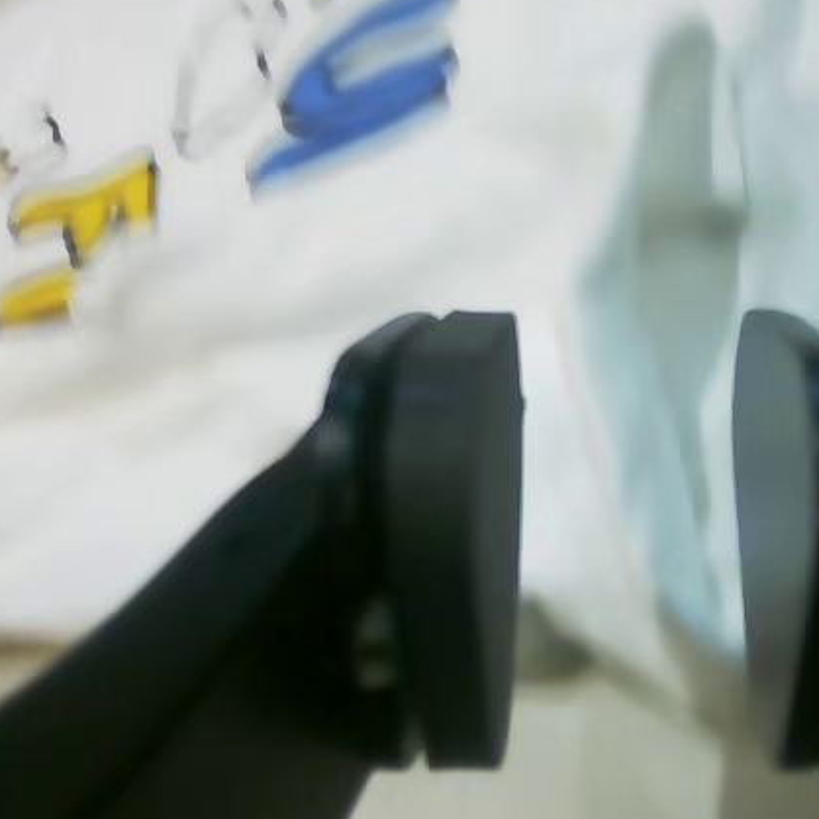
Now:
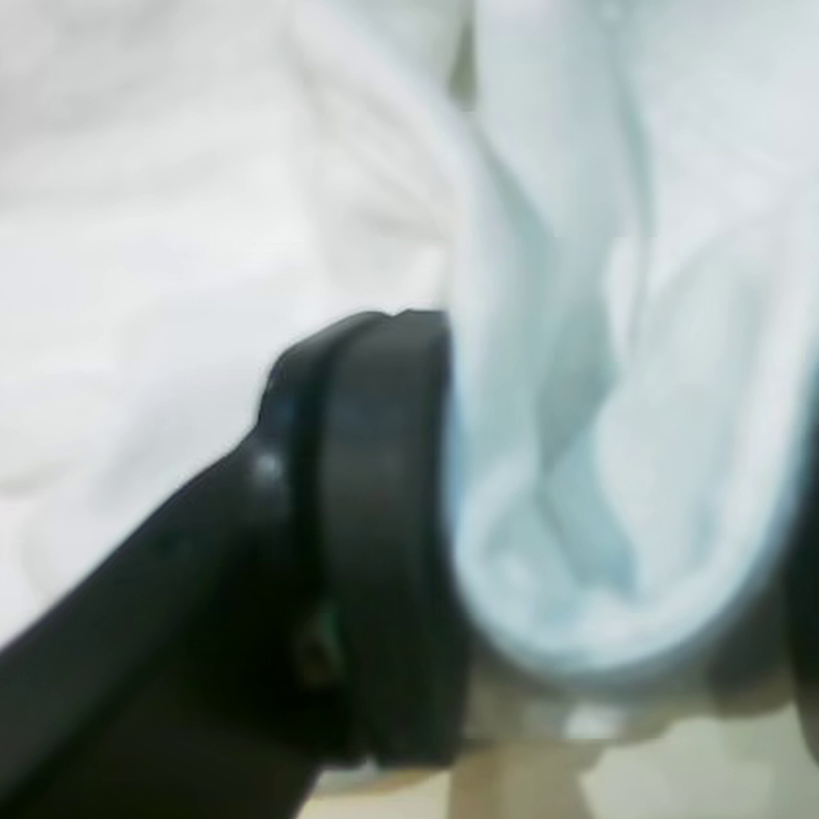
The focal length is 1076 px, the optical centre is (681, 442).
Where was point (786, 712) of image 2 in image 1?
out of view
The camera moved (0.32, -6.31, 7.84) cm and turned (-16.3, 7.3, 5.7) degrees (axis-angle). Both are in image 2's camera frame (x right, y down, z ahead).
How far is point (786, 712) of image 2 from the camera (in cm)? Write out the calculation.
Same point in image 1: out of view, so can't triangulate
Depth by eye ≈ 13.3 cm
